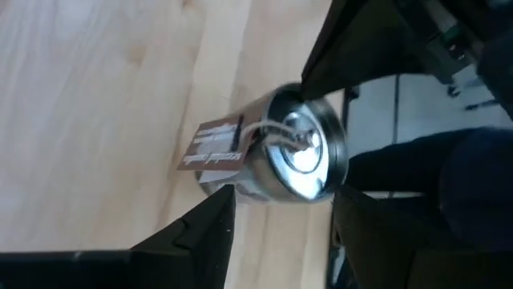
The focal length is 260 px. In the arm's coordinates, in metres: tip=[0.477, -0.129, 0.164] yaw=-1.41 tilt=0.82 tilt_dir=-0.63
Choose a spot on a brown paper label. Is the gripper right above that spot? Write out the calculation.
Brown paper label: pixel (216, 152)
Spot straight below the gripper: (162, 195)
Offset right in the image: about -0.002 m
Offset up in the image: about 0.026 m
Image right, in the arm's axes = (cos(yaw), sin(yaw)) = (cos(-1.41), sin(-1.41)) = (0.160, -0.987)
Image up, in the arm's axes = (-sin(yaw), cos(yaw)) = (0.987, 0.160)
Move = offset right * image right + offset up * image up = -0.002 * (0.160, -0.987) + 0.026 * (0.987, 0.160) = (0.025, 0.006) m
Target = tip + move = (0.477, -0.129) + (0.025, 0.006) = (0.502, -0.123) m
Length of the move = sqrt(0.025^2 + 0.006^2) = 0.026 m
Lined up (within 0.02 m)? 0.026 >= 0.02, so no
